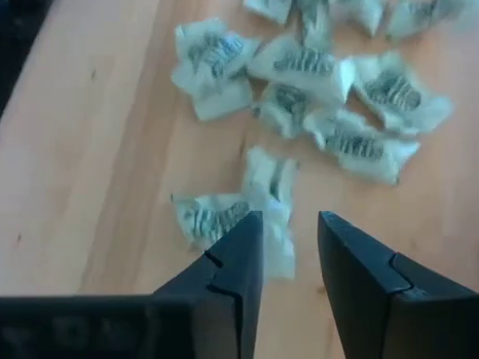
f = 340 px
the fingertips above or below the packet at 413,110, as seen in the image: below
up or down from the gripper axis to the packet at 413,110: up
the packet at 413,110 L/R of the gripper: right
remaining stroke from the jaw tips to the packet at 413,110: 7 centimeters
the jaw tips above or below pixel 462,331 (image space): above
